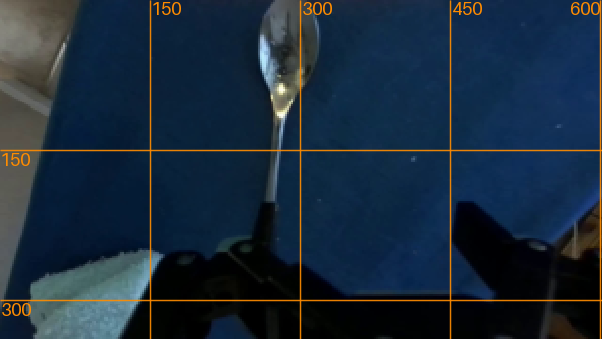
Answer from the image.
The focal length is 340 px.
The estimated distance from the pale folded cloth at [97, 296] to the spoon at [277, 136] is fourteen centimetres.
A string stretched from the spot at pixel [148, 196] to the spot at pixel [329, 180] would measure twelve centimetres.
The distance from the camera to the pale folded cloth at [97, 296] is twenty centimetres.
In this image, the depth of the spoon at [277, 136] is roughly twenty-one centimetres.
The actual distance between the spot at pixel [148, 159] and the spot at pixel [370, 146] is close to fourteen centimetres.
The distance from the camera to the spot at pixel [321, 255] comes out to twenty-three centimetres.
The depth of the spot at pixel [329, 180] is twenty-two centimetres.
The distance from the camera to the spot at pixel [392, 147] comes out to twenty-one centimetres.
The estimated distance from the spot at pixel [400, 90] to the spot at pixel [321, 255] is twelve centimetres.
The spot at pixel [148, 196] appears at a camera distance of twenty-two centimetres.
